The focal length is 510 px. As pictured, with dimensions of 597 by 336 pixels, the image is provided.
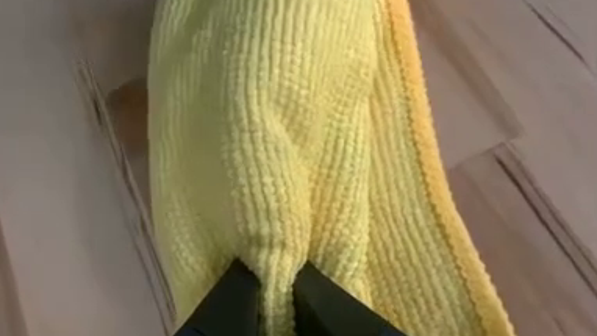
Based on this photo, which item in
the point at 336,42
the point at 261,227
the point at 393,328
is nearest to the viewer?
the point at 393,328

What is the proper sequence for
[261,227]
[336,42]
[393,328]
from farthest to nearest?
[336,42] → [261,227] → [393,328]

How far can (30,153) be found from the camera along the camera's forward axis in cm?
15.2

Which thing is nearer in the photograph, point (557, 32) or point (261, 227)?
point (261, 227)

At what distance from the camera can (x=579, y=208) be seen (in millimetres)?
123

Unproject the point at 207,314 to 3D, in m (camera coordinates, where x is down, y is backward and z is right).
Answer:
(0.023, -0.076, -0.014)

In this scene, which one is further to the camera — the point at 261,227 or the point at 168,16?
the point at 168,16

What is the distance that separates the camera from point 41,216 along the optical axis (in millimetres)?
146

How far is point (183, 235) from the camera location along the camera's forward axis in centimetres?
10.9

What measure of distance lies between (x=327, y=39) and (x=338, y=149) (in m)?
0.025

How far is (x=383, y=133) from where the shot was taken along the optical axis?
126mm

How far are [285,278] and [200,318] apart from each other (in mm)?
24

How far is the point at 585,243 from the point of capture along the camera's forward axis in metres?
0.121

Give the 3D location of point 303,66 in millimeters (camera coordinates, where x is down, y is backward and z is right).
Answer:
(-22, -116, 1)

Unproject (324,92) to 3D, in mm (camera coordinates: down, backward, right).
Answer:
(-17, -118, 5)

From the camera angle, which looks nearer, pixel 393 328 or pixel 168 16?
pixel 393 328

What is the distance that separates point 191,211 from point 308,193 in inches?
1.03

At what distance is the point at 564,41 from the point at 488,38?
0.055 feet

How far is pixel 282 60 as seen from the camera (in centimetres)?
11.4

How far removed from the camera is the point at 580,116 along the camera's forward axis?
128mm

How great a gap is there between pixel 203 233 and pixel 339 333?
1.80 inches

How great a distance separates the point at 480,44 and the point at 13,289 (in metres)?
0.147

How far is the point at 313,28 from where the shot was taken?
0.118m
